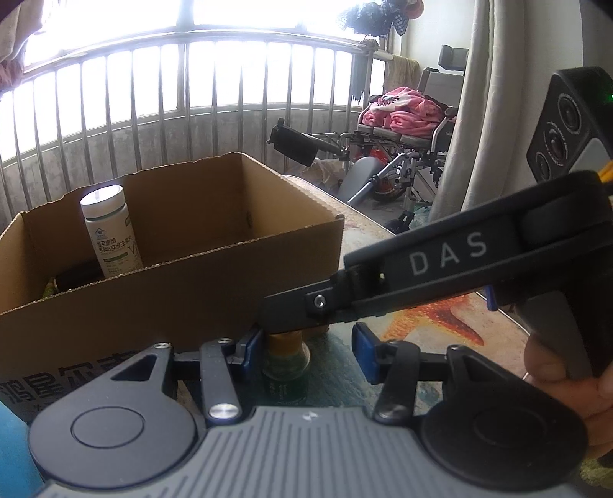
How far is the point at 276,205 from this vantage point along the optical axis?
275 mm

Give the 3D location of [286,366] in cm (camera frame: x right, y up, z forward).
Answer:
(-1.2, -5.7, 14.8)

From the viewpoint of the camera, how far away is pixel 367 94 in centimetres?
169.0

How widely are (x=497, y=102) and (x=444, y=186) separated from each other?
0.420m

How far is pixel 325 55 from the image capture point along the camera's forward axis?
1433 millimetres

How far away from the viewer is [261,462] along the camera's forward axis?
0.044 metres

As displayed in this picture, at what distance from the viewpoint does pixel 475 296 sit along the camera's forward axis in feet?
0.993

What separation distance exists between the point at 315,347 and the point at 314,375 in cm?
2.9

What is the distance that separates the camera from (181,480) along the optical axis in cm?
3.7

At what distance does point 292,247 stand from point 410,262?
4.53 inches

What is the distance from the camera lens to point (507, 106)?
71.0 cm

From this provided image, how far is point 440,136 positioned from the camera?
3.417 feet

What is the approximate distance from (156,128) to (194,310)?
60.15 inches

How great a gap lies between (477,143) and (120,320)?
1.164 m

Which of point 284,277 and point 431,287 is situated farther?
point 284,277

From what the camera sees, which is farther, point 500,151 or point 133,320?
point 500,151

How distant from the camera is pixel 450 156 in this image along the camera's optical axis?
3.182 feet

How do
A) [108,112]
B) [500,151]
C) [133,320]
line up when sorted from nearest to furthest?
[133,320]
[500,151]
[108,112]

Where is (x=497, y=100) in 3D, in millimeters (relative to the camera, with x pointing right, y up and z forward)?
(654, 560, 708)

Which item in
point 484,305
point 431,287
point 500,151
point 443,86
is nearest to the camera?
point 431,287

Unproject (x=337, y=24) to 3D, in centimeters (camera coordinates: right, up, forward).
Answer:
(16.6, 135.7, 120.4)

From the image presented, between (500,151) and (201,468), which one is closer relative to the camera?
(201,468)

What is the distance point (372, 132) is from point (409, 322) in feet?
4.020
